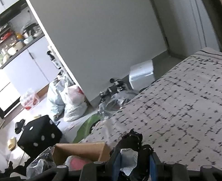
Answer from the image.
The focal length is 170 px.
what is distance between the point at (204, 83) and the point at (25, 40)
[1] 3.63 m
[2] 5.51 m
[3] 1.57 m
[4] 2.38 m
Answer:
[4]
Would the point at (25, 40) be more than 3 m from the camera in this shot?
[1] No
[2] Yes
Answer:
[1]
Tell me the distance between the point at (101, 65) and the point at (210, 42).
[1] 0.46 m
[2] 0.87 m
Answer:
[2]
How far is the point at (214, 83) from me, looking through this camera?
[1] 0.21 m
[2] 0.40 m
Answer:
[2]
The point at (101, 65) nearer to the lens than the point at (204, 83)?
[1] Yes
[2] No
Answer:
[2]
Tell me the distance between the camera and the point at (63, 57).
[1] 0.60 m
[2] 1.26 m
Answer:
[2]
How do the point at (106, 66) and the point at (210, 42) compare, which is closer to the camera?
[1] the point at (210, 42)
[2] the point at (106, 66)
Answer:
[1]
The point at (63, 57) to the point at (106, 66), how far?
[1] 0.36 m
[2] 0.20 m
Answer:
[1]
